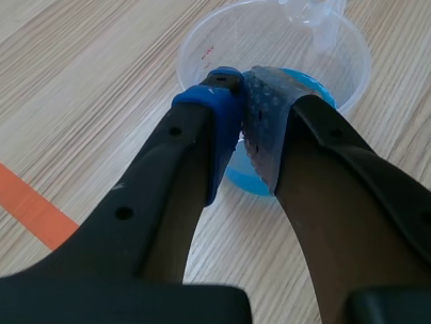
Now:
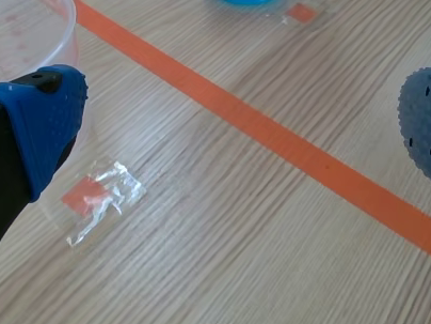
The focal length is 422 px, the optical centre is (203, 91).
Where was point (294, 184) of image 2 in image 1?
out of view
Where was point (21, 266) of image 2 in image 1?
out of view
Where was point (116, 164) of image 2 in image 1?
out of view
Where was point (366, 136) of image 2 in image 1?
out of view
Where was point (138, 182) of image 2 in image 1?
out of view
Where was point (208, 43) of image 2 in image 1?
[240, 277]
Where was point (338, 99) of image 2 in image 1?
out of view
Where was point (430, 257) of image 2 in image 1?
out of view
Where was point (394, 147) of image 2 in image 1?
out of view
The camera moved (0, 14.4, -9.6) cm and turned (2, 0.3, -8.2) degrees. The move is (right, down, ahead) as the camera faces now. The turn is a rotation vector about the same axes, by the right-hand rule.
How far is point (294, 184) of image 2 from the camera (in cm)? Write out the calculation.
Match in image 1: out of view, so can't triangulate
Estimated depth ~ 23.2 cm
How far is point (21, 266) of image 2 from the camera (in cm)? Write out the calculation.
Match in image 1: out of view, so can't triangulate
Estimated depth ~ 20.4 cm
